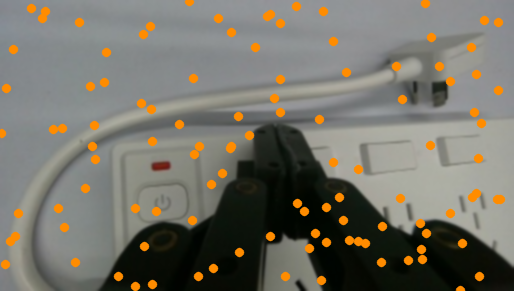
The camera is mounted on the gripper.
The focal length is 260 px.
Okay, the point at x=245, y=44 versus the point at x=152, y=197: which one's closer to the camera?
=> It looks like the point at x=152, y=197 is nearer.
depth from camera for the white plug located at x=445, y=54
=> It's roughly 12.8 centimetres from the lens.
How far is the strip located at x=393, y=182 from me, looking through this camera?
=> The camera is 12.2 centimetres from the strip located at x=393, y=182.
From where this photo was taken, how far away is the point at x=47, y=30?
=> 12.4 centimetres.
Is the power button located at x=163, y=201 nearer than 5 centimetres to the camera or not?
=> no
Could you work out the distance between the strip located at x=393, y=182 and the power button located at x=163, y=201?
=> Roughly 10.2 centimetres in a straight line.
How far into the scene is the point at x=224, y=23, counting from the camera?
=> Somewhere near 14.4 centimetres.
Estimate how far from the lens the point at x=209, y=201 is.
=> Approximately 10.3 centimetres.
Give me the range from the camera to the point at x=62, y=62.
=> The depth is 12.4 centimetres.
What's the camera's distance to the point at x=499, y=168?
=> Roughly 13.8 centimetres from the viewpoint.
